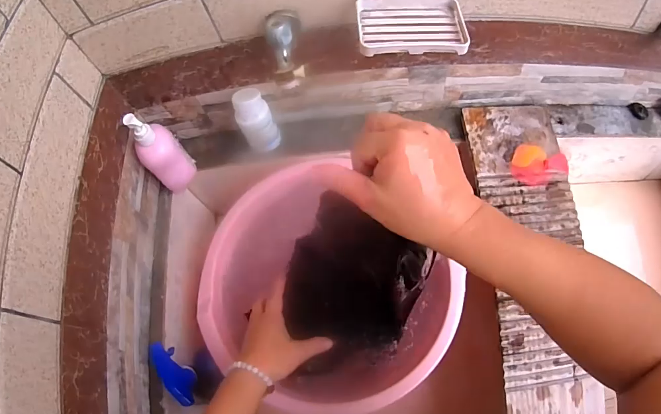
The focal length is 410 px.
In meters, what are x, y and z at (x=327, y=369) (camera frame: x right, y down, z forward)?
(-0.005, 0.245, 0.585)

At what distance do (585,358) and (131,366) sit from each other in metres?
0.577

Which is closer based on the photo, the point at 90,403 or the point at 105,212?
the point at 90,403

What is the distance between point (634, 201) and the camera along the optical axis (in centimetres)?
88.1

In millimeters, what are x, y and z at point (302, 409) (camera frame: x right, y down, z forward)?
(-47, 327, 605)

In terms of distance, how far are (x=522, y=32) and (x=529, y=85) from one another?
0.444 ft

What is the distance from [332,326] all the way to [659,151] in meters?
0.751

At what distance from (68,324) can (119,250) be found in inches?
6.33

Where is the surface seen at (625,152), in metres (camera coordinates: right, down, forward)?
(0.593, -0.121, 0.663)

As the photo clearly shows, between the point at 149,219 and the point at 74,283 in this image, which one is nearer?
the point at 74,283

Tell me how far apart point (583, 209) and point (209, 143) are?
953 mm

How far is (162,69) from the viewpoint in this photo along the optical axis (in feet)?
1.802

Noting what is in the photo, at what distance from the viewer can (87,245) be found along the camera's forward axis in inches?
18.76

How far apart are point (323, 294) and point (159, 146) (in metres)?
0.336

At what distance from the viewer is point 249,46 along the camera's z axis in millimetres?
527

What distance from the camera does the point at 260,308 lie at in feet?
1.692

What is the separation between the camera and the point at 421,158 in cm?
27.9

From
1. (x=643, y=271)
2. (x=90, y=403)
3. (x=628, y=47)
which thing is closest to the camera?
(x=90, y=403)

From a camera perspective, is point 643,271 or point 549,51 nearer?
point 549,51

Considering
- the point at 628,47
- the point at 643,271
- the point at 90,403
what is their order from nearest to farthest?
1. the point at 90,403
2. the point at 628,47
3. the point at 643,271

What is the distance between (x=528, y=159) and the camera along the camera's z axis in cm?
58.2

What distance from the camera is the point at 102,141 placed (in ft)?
1.745

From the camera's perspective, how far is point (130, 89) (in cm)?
57.4
